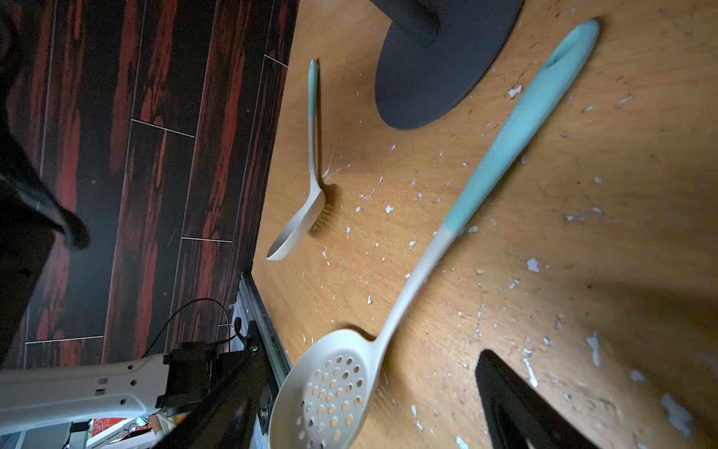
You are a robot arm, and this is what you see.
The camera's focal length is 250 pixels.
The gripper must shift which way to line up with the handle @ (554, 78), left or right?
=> right
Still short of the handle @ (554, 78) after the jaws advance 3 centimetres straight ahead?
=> Yes
